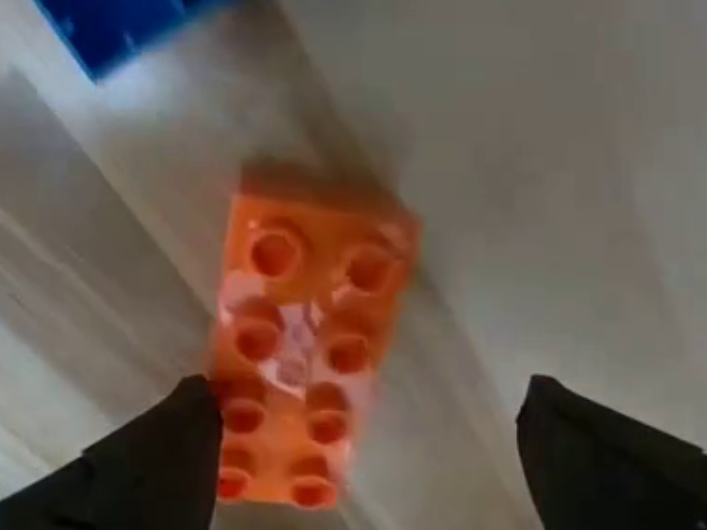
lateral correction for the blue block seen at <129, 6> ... left
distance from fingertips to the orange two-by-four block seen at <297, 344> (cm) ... 1.8
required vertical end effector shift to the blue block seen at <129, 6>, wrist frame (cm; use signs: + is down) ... -6.5
